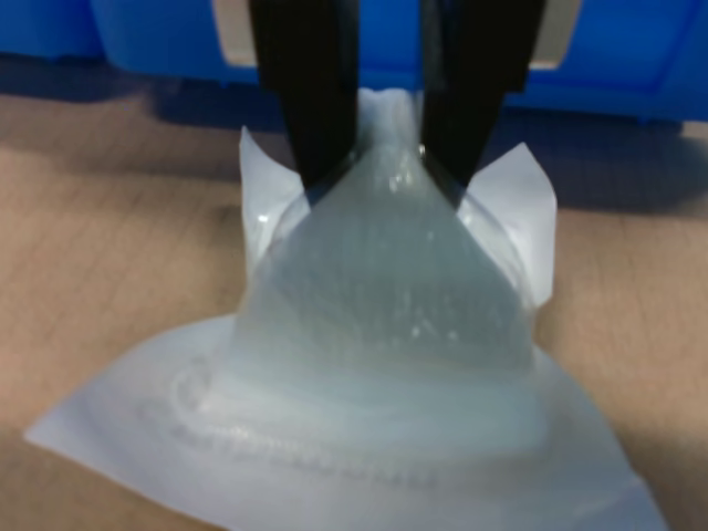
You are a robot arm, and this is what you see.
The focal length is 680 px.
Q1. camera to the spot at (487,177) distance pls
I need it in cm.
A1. 12.6 centimeters

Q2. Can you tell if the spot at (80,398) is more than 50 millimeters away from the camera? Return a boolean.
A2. True

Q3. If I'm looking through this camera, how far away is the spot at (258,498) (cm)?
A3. 8.3 centimeters

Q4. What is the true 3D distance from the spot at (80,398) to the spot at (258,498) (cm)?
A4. 3.5 centimeters

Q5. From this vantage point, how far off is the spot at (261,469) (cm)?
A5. 8.5 centimeters

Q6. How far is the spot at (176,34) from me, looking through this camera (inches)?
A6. 5.6 inches

